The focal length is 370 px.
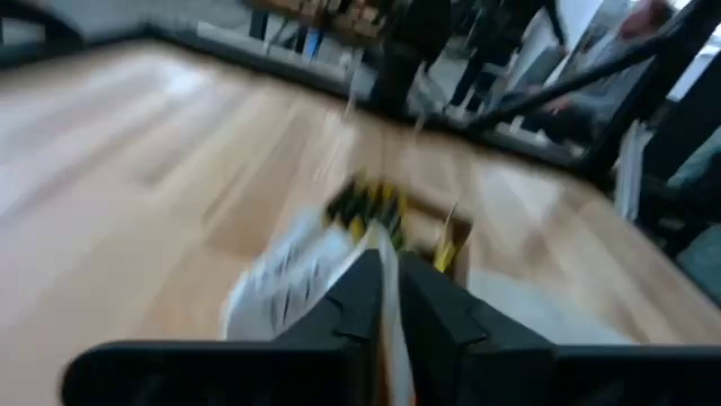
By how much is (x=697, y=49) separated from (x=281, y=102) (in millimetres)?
573

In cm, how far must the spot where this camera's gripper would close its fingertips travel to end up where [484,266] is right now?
22.4

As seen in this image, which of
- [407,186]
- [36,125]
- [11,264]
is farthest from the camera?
[407,186]

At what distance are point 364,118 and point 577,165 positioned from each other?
36.8 cm

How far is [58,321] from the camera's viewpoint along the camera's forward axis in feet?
0.544

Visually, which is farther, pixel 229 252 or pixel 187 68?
pixel 187 68

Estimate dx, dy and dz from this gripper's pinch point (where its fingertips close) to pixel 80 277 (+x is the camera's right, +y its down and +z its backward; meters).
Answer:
(-0.157, 0.018, -0.078)

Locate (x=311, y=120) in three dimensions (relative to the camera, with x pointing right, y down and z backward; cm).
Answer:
(-6.7, -11.0, -47.0)

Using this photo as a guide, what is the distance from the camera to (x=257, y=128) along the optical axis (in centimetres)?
40.1

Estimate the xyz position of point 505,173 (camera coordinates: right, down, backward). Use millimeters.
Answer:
(206, -48, -529)

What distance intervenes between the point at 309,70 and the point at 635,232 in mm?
545

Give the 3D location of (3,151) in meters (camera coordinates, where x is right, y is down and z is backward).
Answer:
(-0.246, -0.037, -0.247)

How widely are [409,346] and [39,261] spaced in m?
0.206

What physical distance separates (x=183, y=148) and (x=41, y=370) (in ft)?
0.694

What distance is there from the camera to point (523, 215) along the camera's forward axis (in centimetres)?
42.4

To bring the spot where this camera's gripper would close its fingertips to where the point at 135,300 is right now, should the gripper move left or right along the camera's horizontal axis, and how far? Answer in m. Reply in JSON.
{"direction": "left", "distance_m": 0.128}

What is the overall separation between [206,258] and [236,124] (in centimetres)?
21.1

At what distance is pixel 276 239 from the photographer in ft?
0.850

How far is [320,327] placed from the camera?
61 millimetres

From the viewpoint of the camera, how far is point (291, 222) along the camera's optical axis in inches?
11.04

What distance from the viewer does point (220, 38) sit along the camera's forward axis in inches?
23.48

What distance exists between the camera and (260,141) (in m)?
0.378

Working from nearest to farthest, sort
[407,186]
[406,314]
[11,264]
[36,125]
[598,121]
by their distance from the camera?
1. [406,314]
2. [11,264]
3. [36,125]
4. [407,186]
5. [598,121]

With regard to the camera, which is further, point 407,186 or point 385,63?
point 385,63

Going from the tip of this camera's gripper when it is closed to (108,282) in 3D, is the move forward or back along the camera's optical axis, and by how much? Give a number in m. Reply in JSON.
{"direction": "forward", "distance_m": 0.080}

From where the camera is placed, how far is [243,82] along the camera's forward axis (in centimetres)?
50.9

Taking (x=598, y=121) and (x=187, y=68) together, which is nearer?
(x=187, y=68)
